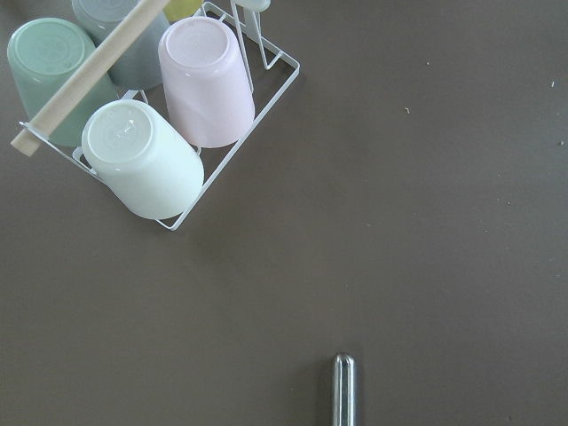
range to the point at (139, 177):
28.6 centimetres
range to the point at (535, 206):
44.7 centimetres
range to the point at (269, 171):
44.4 centimetres
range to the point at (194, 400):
40.2 centimetres
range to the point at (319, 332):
41.7 centimetres
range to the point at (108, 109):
28.2 centimetres
